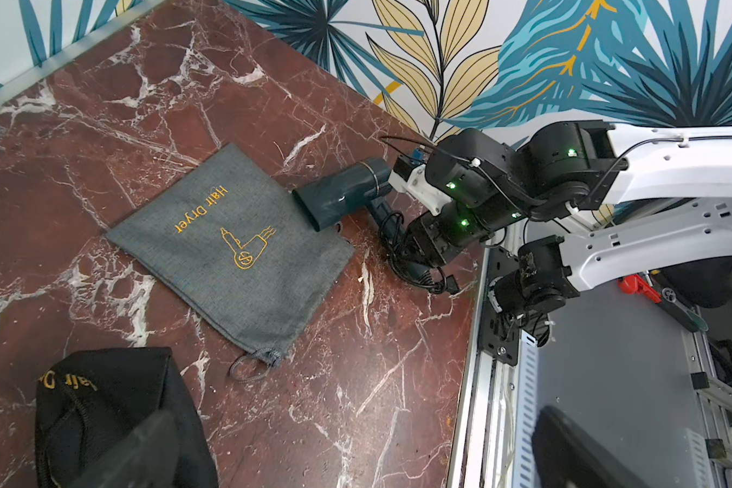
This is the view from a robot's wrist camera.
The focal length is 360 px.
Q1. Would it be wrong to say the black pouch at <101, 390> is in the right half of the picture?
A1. yes

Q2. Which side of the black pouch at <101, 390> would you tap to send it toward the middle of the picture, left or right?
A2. left

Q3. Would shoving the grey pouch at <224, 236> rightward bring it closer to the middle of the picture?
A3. yes

